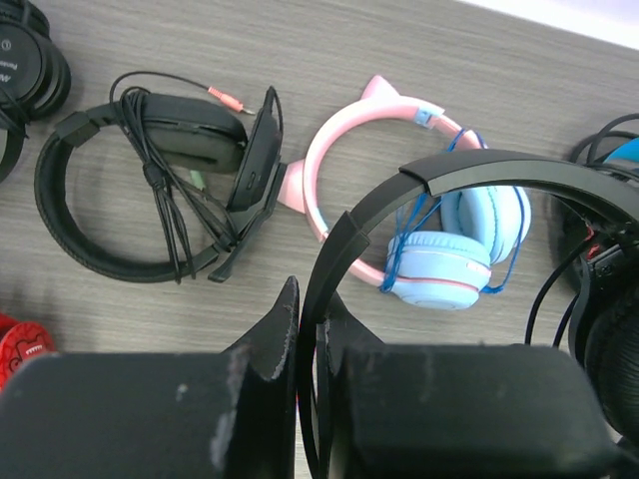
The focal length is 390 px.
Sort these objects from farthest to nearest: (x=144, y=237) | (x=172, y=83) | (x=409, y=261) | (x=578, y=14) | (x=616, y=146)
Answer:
(x=578, y=14) → (x=616, y=146) → (x=172, y=83) → (x=144, y=237) → (x=409, y=261)

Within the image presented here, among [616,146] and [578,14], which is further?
[578,14]

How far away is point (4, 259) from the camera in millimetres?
316

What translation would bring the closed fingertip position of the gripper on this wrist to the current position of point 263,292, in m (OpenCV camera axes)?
(-0.048, 0.027, 0.200)

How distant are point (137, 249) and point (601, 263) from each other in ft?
1.071

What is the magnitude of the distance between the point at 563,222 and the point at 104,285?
43.7 centimetres

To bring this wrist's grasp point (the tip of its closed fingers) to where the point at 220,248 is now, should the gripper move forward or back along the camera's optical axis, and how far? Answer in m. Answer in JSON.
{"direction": "forward", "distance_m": 0.165}

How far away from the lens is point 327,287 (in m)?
0.102

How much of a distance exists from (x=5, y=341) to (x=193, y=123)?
0.190m

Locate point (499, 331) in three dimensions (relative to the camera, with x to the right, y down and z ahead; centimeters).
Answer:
(17.7, 8.9, 38.4)

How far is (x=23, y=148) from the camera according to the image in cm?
33.1

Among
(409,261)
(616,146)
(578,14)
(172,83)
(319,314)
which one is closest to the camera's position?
(319,314)

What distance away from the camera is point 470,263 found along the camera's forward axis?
0.307 metres

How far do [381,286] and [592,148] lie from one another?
0.881 feet

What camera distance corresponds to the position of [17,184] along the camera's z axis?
12.87 inches

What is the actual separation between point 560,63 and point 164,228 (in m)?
0.473

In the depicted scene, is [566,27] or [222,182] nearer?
[222,182]

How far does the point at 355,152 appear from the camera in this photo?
386 millimetres

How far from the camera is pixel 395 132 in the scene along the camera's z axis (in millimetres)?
397

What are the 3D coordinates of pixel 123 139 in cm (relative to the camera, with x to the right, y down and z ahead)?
(-17.7, -9.2, 34.9)

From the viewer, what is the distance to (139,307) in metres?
0.329

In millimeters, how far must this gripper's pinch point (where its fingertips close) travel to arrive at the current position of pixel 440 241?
189

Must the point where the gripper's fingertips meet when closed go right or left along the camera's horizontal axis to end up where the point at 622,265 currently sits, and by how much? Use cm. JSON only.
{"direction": "right", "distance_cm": 9.2}

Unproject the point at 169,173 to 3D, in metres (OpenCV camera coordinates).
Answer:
(-0.114, -0.051, 0.293)

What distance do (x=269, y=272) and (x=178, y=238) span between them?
0.085 metres

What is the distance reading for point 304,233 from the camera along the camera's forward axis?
365 millimetres
